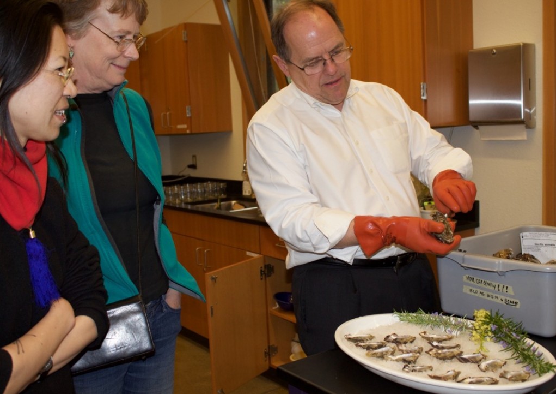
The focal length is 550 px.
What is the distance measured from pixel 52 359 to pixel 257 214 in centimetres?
221

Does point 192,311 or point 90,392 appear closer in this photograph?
point 90,392

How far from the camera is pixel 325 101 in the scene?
163cm

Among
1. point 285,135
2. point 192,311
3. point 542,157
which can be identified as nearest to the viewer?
point 285,135

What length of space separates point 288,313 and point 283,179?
4.76ft

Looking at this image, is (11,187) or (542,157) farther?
(542,157)

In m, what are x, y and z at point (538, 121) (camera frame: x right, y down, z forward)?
(1.08, -0.31, 2.27)

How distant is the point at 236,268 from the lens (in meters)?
2.60

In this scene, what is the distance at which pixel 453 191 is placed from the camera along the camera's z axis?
1408 mm

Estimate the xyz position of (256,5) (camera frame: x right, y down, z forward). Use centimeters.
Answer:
(-12, -104, 300)

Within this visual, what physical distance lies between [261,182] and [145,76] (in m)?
3.18

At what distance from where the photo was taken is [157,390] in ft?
4.68

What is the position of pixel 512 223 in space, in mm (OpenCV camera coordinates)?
(1026, 116, 2400)

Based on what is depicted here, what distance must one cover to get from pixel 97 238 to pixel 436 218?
0.82 meters

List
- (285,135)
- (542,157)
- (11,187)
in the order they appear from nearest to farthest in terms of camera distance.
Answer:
1. (11,187)
2. (285,135)
3. (542,157)

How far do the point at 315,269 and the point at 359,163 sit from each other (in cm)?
33

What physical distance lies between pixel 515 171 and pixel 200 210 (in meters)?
1.84

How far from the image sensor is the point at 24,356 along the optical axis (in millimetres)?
875

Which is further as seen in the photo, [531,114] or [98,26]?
[531,114]

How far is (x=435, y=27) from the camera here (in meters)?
2.29

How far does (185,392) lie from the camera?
2932mm

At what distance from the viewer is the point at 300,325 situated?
158cm

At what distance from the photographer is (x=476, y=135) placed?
250 centimetres
